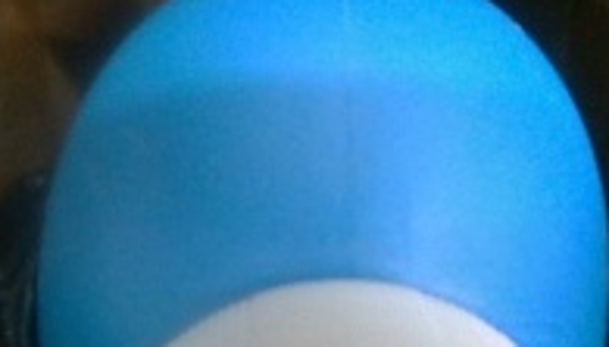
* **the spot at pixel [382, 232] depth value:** 0.062 meters
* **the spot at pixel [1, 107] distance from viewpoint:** 0.093 meters
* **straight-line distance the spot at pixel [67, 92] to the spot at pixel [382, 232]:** 0.073 meters
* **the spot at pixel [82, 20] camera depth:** 0.133 meters
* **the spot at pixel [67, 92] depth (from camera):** 0.114 meters
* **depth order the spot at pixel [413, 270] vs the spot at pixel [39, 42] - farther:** the spot at pixel [39, 42]
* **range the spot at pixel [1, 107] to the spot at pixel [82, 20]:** 0.045 meters
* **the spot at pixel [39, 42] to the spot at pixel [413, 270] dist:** 0.080 meters
